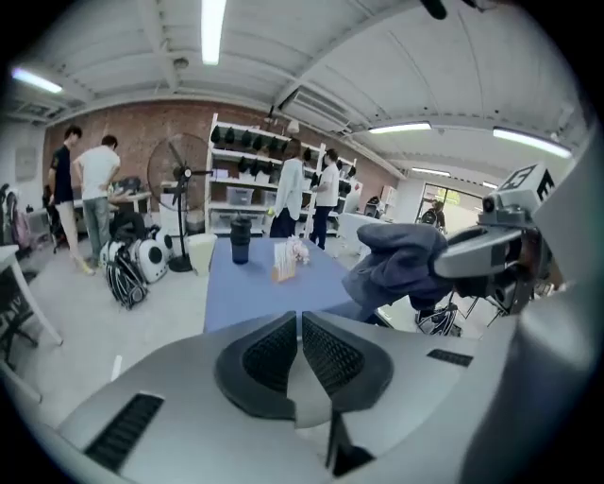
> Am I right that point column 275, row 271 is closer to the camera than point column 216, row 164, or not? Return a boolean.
true
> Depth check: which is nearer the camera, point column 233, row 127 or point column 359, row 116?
point column 233, row 127
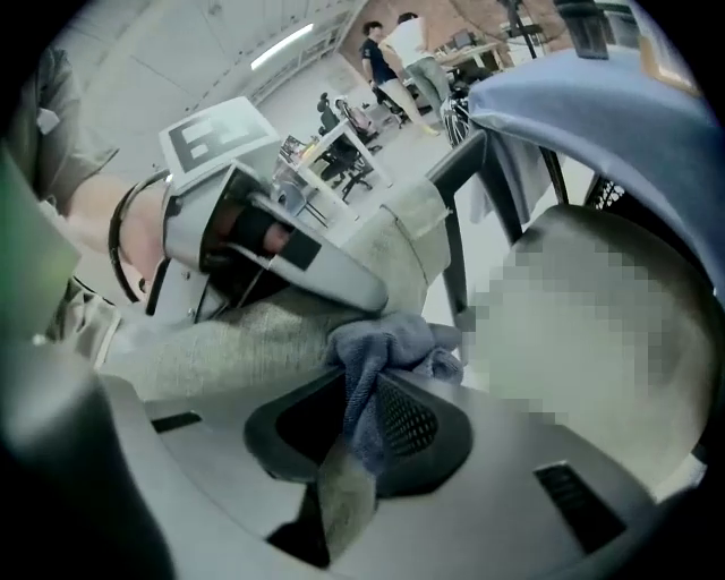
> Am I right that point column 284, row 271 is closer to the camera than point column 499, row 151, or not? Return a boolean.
true
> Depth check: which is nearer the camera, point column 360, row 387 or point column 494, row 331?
point column 360, row 387
